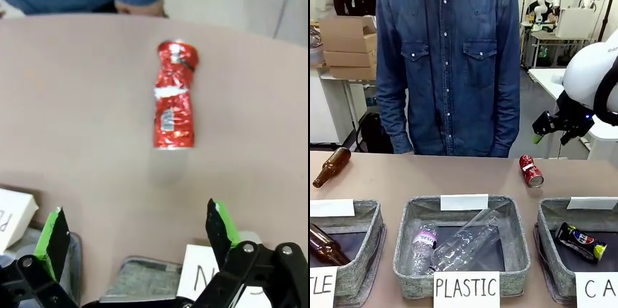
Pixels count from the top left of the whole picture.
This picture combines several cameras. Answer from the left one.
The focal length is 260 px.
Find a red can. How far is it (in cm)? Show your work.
Pixel: (174, 105)
Edges: (154, 94), (190, 95)
Span in pixels = sqrt((190 - 154)**2 + (95 - 94)**2) = 36 px
True span ~ 4.3 cm
Depth = focal length * true span / span in pixels = 260 * 4.3 / 36 = 31.1 cm
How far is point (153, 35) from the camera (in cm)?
33.7
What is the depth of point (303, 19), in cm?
101.3
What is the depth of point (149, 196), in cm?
34.9
